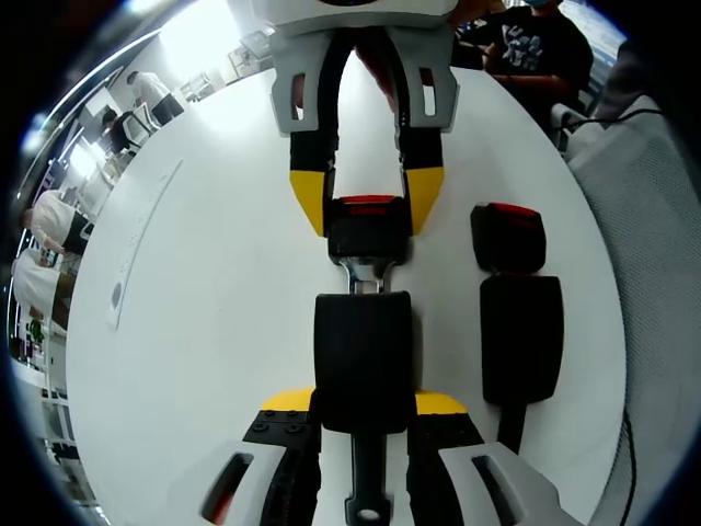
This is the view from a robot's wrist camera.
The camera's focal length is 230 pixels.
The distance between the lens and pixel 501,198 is 152 millimetres.
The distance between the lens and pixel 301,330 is 135 millimetres.
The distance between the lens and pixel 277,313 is 140 millimetres.
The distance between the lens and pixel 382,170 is 172 millimetres.
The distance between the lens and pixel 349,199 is 137 millimetres.
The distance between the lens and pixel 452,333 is 124 millimetres.
